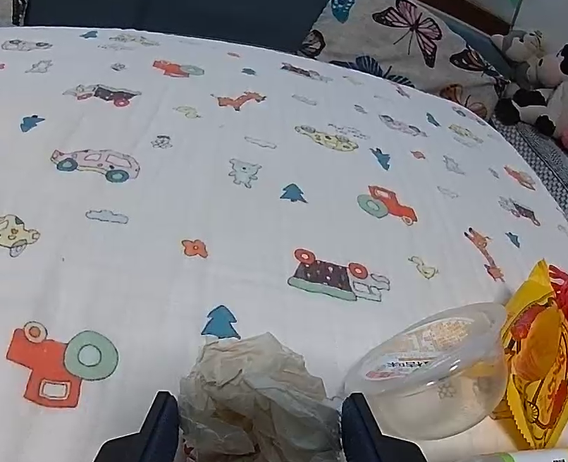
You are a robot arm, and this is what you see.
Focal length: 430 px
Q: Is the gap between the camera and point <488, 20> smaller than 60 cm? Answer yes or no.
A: no
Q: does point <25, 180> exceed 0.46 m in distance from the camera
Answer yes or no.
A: no
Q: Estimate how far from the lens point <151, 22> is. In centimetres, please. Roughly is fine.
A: 101
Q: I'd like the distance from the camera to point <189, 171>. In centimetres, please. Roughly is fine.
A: 25
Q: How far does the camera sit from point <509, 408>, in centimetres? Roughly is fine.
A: 16
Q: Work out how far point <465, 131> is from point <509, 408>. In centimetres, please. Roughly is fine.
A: 38
